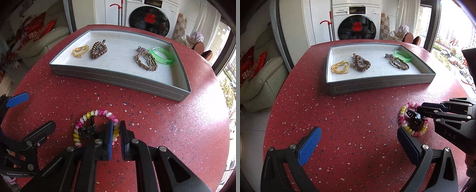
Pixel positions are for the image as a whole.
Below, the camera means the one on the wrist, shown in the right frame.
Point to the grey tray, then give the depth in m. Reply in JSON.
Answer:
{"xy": [380, 85], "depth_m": 0.181}

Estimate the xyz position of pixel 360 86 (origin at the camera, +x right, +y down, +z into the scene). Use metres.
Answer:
(0.003, -0.028, 0.171)

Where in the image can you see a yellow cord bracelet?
(339,66)

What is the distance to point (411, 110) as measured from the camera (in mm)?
143

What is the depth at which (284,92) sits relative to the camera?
0.634 ft

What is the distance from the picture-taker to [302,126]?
140 millimetres

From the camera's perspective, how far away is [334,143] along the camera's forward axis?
0.408 ft

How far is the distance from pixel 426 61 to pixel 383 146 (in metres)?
0.426

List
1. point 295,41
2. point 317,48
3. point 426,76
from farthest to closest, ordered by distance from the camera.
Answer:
1. point 295,41
2. point 317,48
3. point 426,76

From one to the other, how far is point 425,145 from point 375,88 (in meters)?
0.142

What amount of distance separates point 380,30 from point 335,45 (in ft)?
3.351

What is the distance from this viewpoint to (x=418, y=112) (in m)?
0.132

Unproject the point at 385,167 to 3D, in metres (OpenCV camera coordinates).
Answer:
(0.038, 0.095, 0.101)

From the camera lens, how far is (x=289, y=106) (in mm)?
166

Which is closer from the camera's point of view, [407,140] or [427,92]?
[407,140]

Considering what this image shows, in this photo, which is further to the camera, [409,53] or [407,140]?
[409,53]

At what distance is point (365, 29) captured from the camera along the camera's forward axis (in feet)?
2.908

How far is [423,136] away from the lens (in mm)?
124

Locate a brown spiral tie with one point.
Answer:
(362, 63)

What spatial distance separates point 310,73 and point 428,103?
0.996ft

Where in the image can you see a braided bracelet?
(399, 62)
